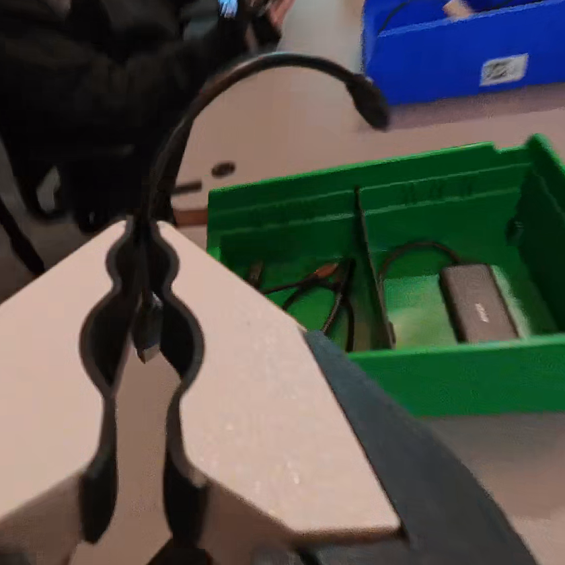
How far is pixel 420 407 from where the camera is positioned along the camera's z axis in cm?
44.0

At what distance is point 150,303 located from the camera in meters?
0.186

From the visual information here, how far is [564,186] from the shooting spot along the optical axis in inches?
18.61

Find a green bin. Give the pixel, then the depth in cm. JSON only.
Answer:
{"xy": [477, 374], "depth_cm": 40.0}

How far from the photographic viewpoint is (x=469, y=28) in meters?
0.667

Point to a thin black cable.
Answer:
(226,80)

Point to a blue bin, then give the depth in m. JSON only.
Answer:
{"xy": [512, 38], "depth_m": 0.680}

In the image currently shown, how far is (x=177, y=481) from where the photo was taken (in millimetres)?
72

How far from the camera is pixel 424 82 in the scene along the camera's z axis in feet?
2.376

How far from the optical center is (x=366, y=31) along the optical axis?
2.650 ft
